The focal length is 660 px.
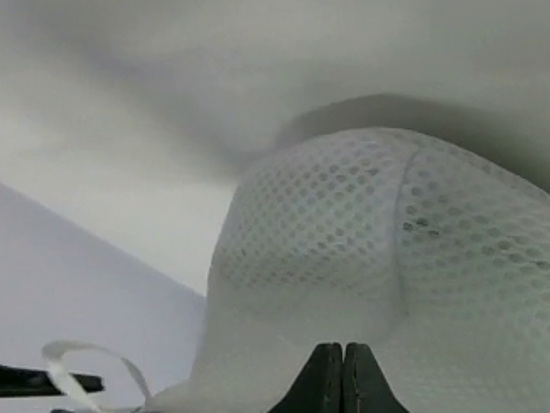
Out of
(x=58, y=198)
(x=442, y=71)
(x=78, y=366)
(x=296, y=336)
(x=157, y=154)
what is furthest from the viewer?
(x=78, y=366)

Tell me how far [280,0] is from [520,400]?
0.121 metres

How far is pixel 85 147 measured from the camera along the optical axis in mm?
389

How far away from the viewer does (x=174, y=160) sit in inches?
13.14

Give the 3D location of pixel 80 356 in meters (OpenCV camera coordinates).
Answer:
(-0.211, 0.164, 0.725)

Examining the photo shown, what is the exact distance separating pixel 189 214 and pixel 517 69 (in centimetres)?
30.3

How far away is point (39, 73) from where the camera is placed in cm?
30.3

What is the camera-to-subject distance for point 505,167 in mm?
189

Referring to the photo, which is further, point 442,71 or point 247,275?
point 247,275

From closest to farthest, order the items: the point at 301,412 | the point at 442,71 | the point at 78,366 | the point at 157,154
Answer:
the point at 301,412
the point at 442,71
the point at 157,154
the point at 78,366

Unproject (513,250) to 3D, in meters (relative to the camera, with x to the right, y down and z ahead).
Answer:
(0.063, 0.011, 0.168)

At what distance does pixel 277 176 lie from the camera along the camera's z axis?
20.8 cm

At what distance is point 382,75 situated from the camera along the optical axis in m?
0.175

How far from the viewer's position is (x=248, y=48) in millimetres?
196

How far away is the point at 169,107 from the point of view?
0.882 feet

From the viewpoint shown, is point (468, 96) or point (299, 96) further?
point (299, 96)

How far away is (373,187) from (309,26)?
0.046m

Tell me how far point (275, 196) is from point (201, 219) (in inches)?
8.92

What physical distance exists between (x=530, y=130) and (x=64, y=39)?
17.1 centimetres

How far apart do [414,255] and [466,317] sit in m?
0.022

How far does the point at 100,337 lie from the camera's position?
0.738 metres

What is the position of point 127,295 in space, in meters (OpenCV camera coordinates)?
(-0.165, 0.102, 0.754)

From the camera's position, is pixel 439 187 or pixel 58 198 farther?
pixel 58 198
